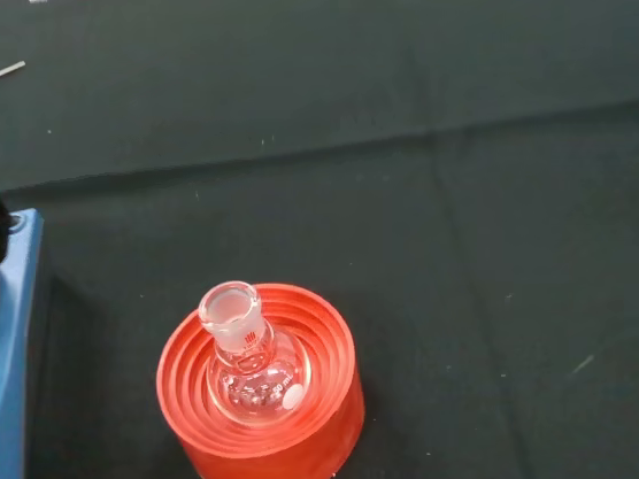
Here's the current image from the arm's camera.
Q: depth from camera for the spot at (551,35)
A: 0.568 metres.
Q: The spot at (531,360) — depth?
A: 0.368 metres.
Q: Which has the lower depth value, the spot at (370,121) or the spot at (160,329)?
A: The spot at (160,329).
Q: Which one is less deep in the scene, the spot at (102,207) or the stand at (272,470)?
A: The stand at (272,470).
